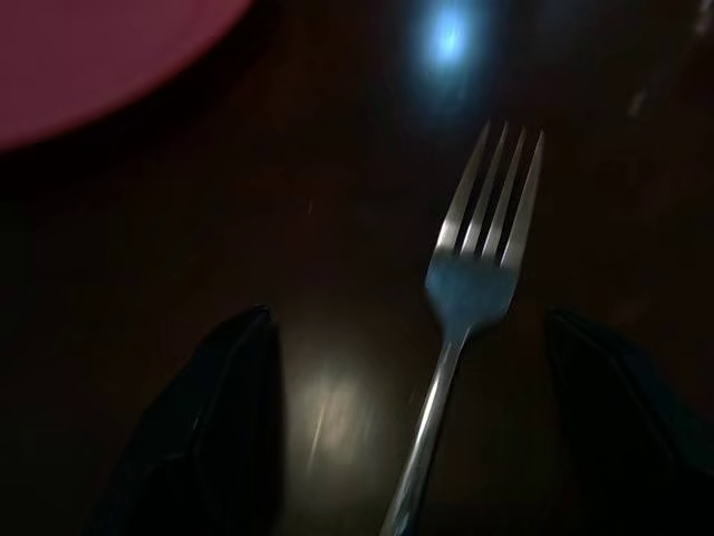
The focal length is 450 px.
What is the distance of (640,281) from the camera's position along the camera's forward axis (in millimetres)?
115

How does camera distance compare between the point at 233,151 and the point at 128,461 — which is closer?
the point at 128,461

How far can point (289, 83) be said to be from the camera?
13.9cm

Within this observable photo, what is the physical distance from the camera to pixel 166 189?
0.121 m

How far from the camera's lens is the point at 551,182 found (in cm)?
12.5

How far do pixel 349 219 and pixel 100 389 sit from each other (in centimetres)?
7.0

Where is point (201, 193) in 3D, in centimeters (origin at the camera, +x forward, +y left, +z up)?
(12.1, 4.2, 1.9)

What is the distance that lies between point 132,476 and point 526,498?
74 mm

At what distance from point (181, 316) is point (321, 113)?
70 mm

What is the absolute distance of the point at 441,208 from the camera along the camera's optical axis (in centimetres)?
12.1

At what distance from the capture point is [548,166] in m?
0.127

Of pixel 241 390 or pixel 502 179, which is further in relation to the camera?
pixel 502 179

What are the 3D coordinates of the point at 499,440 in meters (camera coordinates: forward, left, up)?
(0.097, -0.030, -0.038)

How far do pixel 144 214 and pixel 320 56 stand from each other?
74 millimetres

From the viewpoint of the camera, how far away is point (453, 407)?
9.9 cm

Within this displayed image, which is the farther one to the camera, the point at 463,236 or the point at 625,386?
the point at 463,236

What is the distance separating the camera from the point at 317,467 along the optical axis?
0.094 meters

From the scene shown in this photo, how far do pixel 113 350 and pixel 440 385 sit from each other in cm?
7.4

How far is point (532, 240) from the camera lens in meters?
0.117

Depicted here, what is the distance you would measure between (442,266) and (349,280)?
0.023 metres

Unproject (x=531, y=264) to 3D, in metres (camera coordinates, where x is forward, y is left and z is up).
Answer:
(0.114, -0.043, 0.000)
